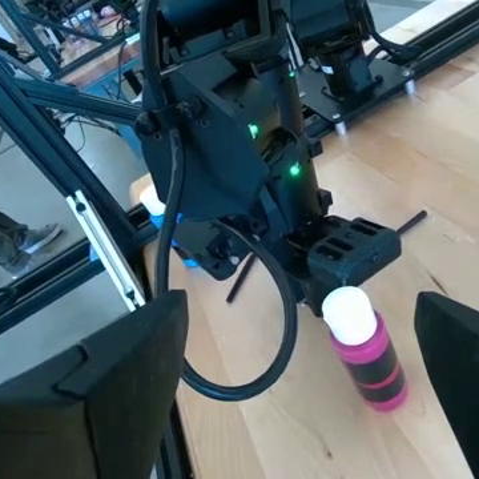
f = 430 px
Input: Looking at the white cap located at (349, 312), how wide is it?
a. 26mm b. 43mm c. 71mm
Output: a.
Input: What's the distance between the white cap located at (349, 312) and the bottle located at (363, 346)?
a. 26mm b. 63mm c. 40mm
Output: a.
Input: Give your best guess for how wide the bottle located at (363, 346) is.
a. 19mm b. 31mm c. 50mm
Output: b.
